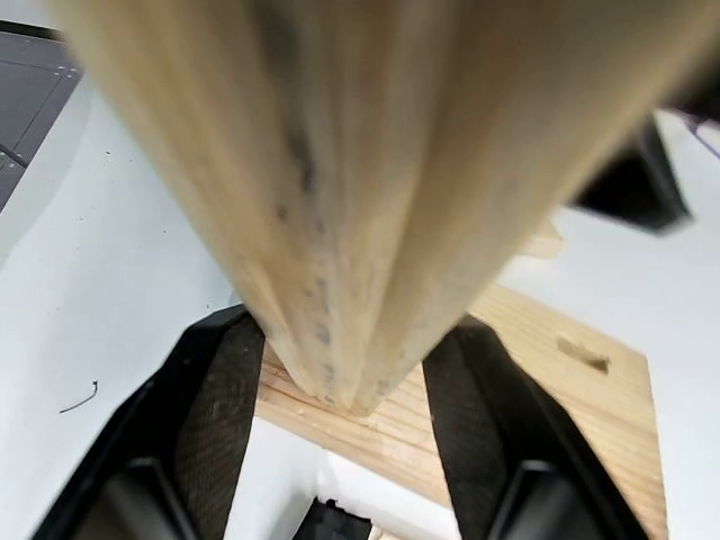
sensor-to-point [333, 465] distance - 6.6 inches
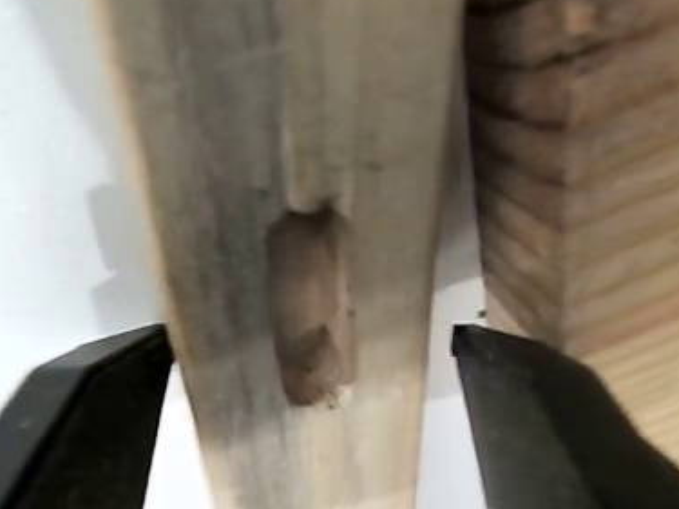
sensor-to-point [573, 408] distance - 2.6 inches
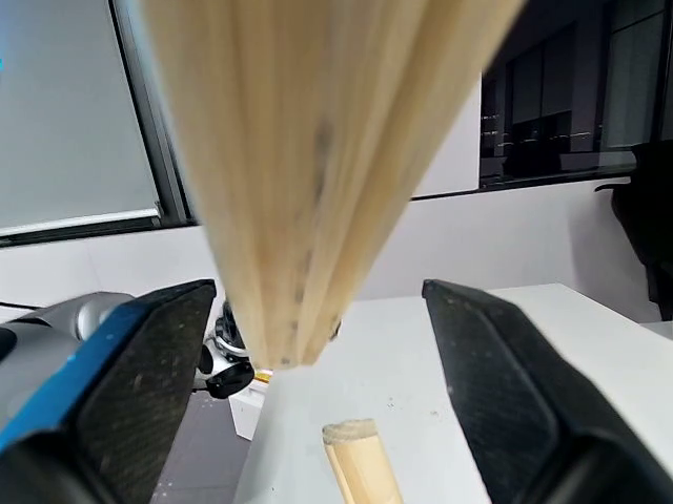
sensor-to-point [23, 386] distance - 7.1 inches
